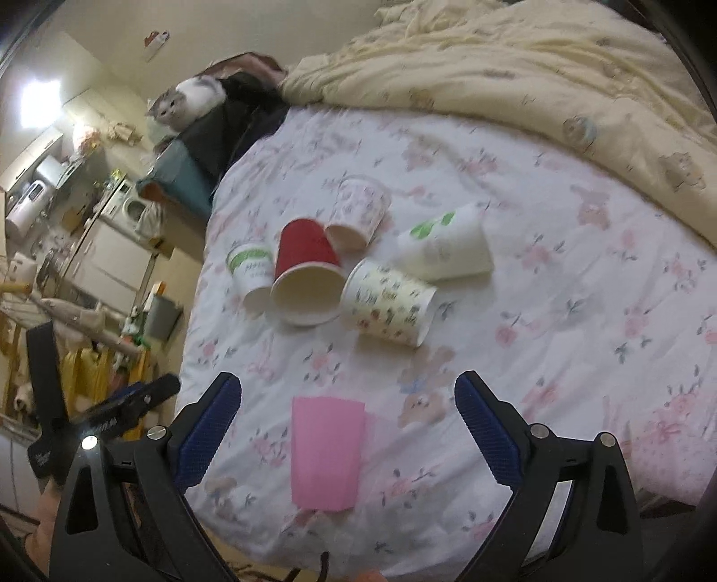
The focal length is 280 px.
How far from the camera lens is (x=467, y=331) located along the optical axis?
0.233m

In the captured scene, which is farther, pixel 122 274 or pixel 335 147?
pixel 122 274

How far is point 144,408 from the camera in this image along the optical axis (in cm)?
14.6

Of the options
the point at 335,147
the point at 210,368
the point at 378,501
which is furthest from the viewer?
the point at 335,147

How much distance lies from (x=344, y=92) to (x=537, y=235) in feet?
1.807

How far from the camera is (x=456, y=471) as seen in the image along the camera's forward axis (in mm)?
168

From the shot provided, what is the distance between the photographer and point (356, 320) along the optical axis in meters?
0.238

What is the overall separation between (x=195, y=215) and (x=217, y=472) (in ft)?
1.878

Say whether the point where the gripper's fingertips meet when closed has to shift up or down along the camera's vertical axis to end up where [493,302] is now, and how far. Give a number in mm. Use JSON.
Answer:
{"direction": "up", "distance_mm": 32}

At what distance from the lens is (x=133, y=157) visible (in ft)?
6.598

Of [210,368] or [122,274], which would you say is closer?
[210,368]

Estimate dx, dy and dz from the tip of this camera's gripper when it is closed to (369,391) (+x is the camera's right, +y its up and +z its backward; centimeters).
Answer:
(1.9, -5.2, -12.1)

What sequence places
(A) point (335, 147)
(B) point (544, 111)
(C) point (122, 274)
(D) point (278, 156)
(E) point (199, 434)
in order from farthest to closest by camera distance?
1. (C) point (122, 274)
2. (D) point (278, 156)
3. (A) point (335, 147)
4. (B) point (544, 111)
5. (E) point (199, 434)

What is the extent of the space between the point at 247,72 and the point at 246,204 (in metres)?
0.904

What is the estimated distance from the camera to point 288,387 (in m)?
0.294

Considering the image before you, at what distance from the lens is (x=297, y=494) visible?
0.579 feet

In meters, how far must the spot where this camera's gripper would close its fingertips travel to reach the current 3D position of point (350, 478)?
0.124

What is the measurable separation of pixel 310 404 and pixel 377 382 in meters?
0.071

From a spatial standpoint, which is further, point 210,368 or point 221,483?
point 210,368

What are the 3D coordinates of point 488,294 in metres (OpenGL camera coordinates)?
(0.133, 0.003, -0.239)

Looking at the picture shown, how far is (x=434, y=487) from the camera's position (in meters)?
0.167

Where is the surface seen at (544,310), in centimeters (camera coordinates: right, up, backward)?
(17.5, -1.1, -20.1)

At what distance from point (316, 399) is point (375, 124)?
0.510m

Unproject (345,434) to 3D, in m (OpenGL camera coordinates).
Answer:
(-0.002, -0.111, -0.205)

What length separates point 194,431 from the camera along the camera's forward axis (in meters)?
0.071

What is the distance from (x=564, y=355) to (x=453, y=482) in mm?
136

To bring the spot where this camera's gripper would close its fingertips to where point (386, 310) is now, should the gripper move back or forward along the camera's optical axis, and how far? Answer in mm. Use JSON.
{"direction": "forward", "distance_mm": 93}
